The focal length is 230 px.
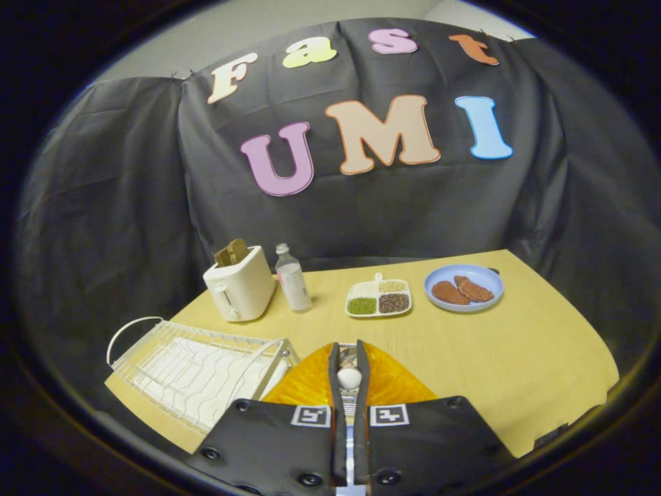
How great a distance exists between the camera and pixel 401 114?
61.8 centimetres

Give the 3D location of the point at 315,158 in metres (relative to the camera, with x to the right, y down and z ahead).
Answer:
(-0.062, -0.375, 0.761)

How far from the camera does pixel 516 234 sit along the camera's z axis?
0.609m

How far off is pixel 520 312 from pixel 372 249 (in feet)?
1.881

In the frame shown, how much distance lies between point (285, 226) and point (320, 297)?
404 mm

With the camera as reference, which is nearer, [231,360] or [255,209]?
[231,360]

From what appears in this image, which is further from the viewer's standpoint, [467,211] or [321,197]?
[321,197]

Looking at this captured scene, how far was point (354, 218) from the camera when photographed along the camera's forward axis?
80.3cm

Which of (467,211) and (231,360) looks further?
(467,211)

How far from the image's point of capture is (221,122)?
788 mm

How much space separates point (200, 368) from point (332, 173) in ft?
2.553

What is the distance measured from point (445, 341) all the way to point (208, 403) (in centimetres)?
46.3

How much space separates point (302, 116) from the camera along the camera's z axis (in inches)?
27.95

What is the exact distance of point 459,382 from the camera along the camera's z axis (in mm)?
243

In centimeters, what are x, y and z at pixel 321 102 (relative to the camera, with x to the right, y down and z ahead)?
(-4.7, -61.9, 67.3)

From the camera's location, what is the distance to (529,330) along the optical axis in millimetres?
270

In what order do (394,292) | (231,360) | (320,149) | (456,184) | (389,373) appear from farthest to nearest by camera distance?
(320,149)
(456,184)
(394,292)
(231,360)
(389,373)

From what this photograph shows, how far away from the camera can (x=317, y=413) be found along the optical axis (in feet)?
0.195

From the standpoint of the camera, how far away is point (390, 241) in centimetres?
79.4

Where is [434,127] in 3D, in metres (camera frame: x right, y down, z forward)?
(0.337, -0.478, 0.602)

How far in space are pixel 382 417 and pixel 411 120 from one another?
840 mm

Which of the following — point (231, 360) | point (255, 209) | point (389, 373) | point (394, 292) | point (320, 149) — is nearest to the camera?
point (389, 373)

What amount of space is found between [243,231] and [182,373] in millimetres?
722
